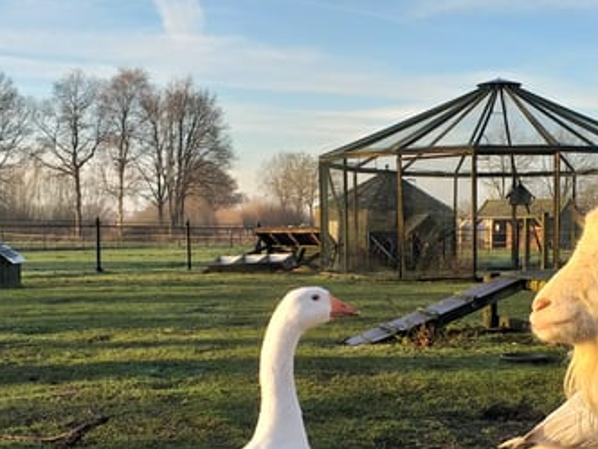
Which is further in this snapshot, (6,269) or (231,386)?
(6,269)

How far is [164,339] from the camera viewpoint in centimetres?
1188

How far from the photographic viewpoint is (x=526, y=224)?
24.7 meters

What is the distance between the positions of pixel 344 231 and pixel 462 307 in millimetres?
13024

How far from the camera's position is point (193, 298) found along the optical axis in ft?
59.9

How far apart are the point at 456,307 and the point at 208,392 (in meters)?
4.12

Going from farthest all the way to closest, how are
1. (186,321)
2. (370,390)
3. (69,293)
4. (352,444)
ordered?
(69,293)
(186,321)
(370,390)
(352,444)

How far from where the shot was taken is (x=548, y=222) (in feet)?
82.0

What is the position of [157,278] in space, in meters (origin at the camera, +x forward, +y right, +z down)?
(24.59, -3.90, 1.56)

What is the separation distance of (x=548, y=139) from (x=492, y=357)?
41.7 feet

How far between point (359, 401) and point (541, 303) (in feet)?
16.2

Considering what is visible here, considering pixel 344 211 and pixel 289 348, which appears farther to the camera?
pixel 344 211

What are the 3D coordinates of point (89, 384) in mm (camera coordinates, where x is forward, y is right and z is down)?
(8693, -2061, 1608)

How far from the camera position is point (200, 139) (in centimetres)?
6967

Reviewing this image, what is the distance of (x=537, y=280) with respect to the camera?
35.0 feet

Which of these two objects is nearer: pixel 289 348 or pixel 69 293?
pixel 289 348

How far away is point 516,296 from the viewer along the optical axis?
17885 mm

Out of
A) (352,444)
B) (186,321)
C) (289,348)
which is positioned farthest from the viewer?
(186,321)

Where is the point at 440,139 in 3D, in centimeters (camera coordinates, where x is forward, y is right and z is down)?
(2232, 374, -222)

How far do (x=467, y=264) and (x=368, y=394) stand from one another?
16.5 m

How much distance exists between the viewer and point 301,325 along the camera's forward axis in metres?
3.83

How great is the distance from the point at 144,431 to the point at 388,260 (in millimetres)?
17308

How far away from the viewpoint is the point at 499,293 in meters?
11.5
